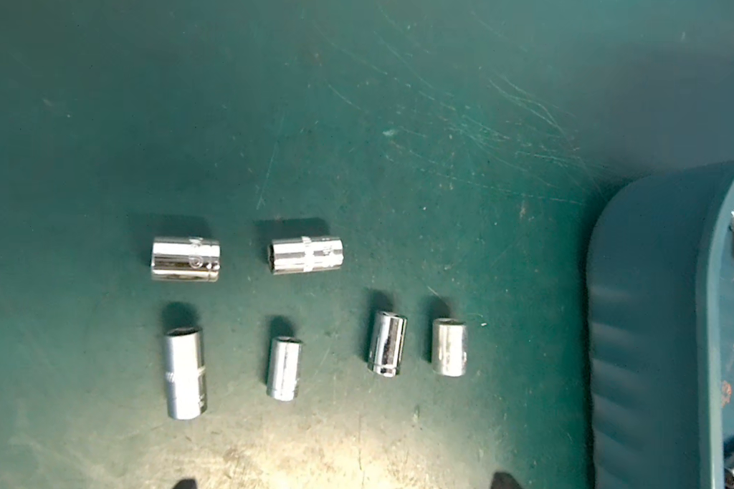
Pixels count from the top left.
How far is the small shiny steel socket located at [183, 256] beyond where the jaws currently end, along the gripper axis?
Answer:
6.7 centimeters.
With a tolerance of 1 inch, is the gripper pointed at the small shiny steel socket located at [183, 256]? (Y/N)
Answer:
N.
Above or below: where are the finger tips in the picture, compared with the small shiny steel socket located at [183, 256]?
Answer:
Below.
